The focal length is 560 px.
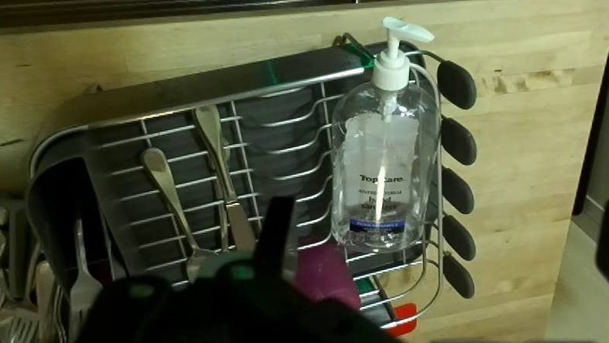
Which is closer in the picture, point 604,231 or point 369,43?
point 604,231

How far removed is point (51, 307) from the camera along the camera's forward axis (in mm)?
596

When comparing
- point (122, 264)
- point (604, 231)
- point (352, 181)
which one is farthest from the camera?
point (352, 181)

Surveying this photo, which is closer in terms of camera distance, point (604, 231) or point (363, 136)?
point (604, 231)

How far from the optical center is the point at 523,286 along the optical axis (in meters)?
0.84

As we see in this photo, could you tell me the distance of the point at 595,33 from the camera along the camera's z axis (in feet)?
2.11

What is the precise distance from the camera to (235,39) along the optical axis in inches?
22.04

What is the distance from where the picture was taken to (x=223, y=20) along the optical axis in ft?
1.80

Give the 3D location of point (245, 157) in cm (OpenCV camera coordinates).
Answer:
(-5.9, -1.5, 57.2)

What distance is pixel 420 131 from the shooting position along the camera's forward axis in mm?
492

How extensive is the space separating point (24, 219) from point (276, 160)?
0.855 ft

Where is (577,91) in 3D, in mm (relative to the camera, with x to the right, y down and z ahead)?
(339, -100, 680)

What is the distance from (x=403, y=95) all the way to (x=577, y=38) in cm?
30.6

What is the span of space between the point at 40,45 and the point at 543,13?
0.52 m

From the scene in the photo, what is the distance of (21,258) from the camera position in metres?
0.59

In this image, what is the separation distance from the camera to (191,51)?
557 millimetres

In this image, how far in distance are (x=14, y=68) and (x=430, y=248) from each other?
1.652 ft

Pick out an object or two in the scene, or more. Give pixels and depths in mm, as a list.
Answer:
- bottle (385,163): 502 mm
- dish rack (203,87): 481 mm
- counter (535,147): 711 mm
